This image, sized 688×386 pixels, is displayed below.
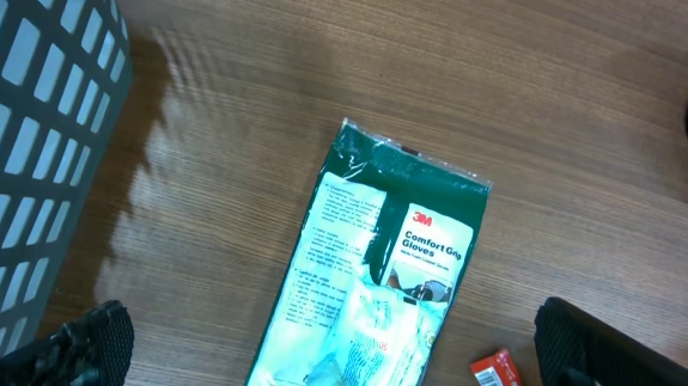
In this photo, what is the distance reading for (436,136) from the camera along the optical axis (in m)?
0.33

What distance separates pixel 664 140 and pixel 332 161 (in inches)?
12.54

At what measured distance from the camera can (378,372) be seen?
261 millimetres

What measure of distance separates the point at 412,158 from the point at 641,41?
0.878 feet

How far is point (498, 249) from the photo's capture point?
13.01 inches

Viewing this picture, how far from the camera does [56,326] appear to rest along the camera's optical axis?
27.3 cm

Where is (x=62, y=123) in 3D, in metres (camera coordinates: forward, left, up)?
(0.202, 0.151, 0.037)

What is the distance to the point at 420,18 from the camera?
0.34 metres

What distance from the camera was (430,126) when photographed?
332mm

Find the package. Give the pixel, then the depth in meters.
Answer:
[369,281], 0.275 meters

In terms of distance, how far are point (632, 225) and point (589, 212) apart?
0.04 m

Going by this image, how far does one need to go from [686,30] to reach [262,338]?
49.0 cm

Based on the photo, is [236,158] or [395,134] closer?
[236,158]

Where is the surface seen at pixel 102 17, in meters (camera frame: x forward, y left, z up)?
(0.212, 0.137, 0.099)

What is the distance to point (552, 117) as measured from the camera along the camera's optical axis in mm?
351

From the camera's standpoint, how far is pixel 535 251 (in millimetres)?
336

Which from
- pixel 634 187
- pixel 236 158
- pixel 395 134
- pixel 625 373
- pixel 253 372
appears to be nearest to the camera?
pixel 625 373

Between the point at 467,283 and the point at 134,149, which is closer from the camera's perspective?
the point at 134,149
